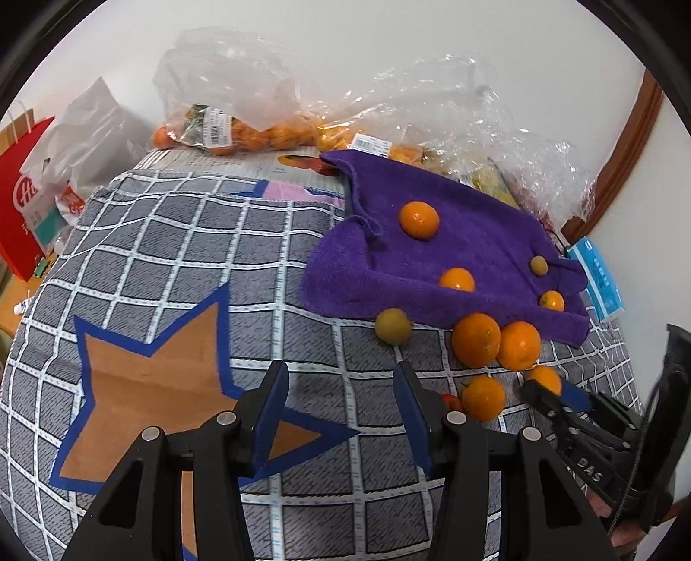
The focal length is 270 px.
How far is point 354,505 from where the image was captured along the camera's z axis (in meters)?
0.11

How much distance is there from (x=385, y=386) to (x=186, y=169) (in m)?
0.31

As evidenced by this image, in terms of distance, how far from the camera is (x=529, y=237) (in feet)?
1.12

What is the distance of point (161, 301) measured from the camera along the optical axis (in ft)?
0.50

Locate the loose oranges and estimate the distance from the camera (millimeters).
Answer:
(476, 340), 172 millimeters

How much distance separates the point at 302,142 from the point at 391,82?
0.529 ft

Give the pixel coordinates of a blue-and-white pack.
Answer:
(600,276)

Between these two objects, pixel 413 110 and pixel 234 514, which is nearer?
pixel 234 514

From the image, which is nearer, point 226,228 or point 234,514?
point 234,514

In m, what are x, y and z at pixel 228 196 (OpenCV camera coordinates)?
(-0.109, -0.100, 0.227)

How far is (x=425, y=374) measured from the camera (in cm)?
17.6

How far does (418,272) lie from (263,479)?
0.20m

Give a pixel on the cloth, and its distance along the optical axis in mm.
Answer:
(173, 268), 171 mm

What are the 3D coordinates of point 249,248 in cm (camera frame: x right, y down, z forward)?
(-7.2, -4.1, 19.9)

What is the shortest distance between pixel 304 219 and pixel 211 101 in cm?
15.6

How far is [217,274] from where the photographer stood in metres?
0.18

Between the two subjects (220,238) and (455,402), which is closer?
(455,402)

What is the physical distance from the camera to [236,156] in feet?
0.93

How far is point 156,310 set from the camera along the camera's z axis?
14.7cm

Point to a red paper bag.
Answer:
(22, 203)

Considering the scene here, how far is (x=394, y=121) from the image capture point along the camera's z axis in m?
0.32

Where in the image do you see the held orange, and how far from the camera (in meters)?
(545,378), 0.162 meters
